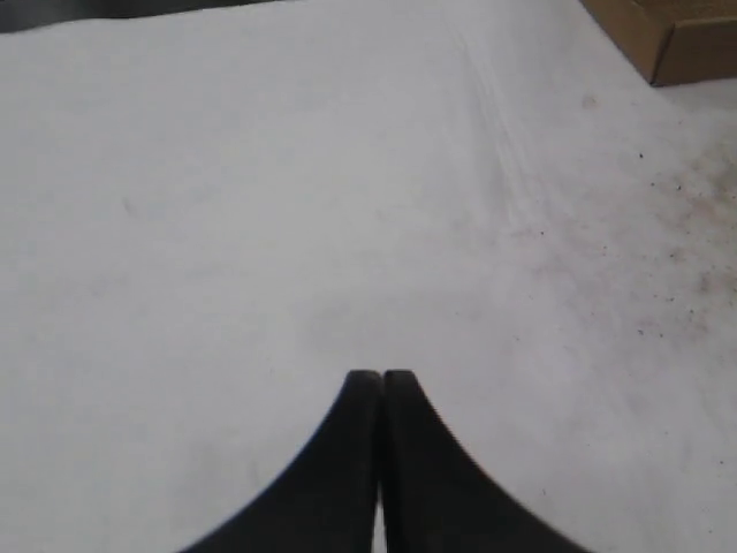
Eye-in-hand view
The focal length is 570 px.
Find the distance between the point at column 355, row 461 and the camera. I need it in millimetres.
About 81mm.

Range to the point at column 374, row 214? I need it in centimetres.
About 30.6cm.

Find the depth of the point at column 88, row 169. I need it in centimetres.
About 35.3cm.

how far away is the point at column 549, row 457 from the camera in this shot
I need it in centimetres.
About 21.2cm.

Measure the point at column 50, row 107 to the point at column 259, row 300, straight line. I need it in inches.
About 9.9in.

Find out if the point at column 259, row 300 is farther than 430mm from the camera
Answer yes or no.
No.

